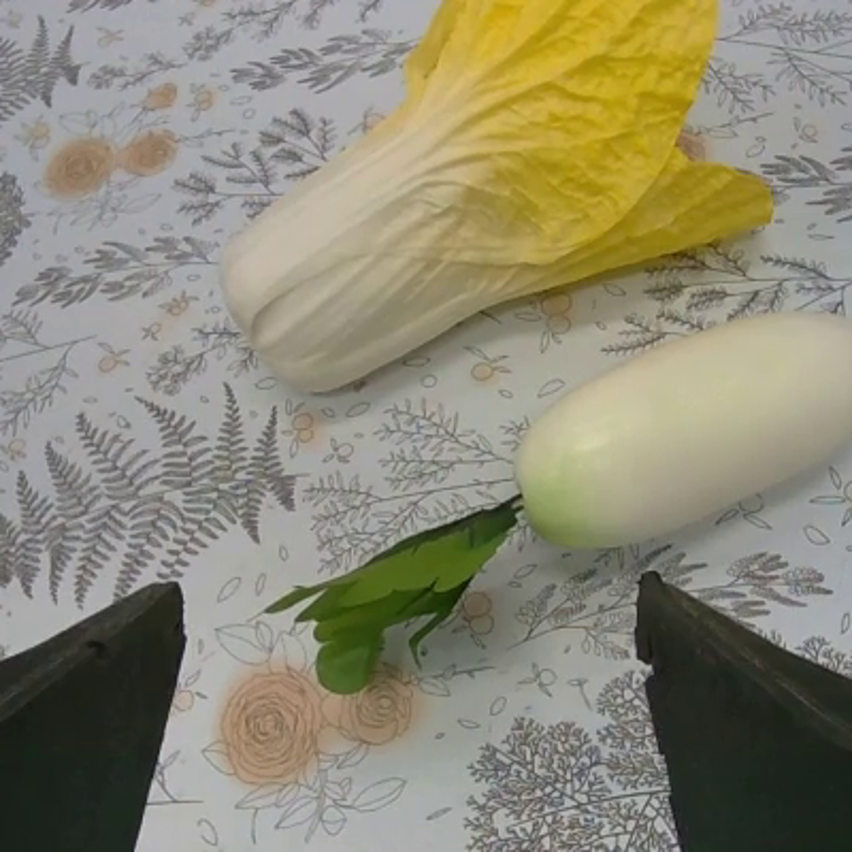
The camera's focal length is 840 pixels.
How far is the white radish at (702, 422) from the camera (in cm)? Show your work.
Actual size ≈ 5.8 cm
Edge pixels: (665, 343), (740, 501)
Size in the image = sqrt((740 - 665)^2 + (501 - 343)^2) = 175 px
Depth = focal length * actual size / size in the image = 840 * 5.8 / 175 = 27.8 cm
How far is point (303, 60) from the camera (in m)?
0.431
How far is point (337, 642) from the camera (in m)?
0.309
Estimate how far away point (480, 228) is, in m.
0.296
